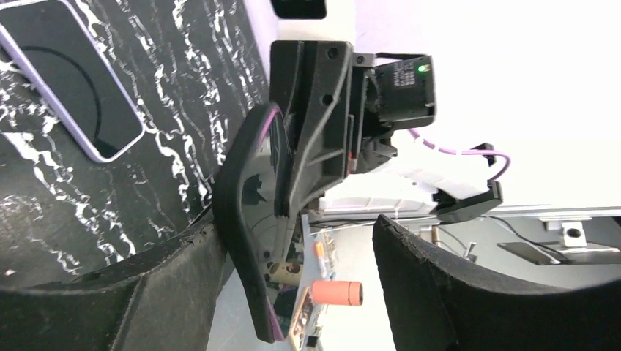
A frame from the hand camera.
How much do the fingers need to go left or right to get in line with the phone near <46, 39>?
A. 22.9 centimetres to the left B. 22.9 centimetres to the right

A.

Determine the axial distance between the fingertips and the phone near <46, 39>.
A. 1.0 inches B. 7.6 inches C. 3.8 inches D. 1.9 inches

B.

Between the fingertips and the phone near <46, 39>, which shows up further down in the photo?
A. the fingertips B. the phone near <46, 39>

A.

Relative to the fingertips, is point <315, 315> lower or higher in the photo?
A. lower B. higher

A.

